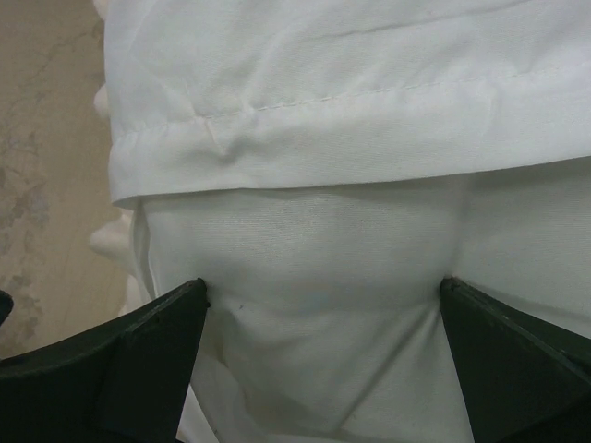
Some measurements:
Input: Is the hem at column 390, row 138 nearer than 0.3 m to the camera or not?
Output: Yes
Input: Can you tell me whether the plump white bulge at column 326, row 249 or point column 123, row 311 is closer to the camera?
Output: plump white bulge at column 326, row 249
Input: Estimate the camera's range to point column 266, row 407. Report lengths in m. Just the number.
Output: 0.152
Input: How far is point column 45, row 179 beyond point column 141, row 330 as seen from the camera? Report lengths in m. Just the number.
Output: 0.252
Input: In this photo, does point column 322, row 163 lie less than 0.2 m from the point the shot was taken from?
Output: Yes
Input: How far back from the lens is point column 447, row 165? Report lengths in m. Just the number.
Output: 0.115
